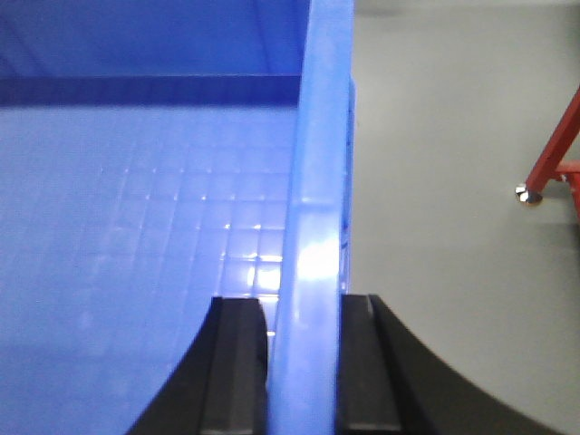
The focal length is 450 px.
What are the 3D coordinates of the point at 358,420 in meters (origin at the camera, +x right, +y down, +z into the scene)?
(0.012, 0.037, 0.077)

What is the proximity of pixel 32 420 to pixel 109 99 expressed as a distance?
0.23m

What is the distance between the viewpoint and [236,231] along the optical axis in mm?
300

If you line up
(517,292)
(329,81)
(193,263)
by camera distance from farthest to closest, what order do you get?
(517,292) → (193,263) → (329,81)

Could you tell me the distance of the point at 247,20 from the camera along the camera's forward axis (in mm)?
313

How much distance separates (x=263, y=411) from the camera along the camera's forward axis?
8.7cm

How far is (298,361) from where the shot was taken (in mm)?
97

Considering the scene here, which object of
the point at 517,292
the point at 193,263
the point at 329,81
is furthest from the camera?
the point at 517,292

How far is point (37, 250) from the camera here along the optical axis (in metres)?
0.30

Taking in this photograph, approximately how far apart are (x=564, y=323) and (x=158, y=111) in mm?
1105

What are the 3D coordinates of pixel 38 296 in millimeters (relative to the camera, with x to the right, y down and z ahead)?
(-160, 60, 288)

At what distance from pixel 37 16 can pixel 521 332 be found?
1.13m

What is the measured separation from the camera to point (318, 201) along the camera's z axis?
139 mm

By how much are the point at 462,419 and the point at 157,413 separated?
47 mm

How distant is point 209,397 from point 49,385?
0.23m

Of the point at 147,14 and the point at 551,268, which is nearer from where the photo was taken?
the point at 147,14

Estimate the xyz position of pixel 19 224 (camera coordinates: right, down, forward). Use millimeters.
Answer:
(-188, 15, 315)

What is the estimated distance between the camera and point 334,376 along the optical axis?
93 millimetres

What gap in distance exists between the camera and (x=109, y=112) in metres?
0.35

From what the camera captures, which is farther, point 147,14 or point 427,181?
point 427,181

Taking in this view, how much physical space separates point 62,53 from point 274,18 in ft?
0.54

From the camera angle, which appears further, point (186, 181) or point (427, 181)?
point (427, 181)

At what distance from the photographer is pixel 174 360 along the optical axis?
0.833 ft
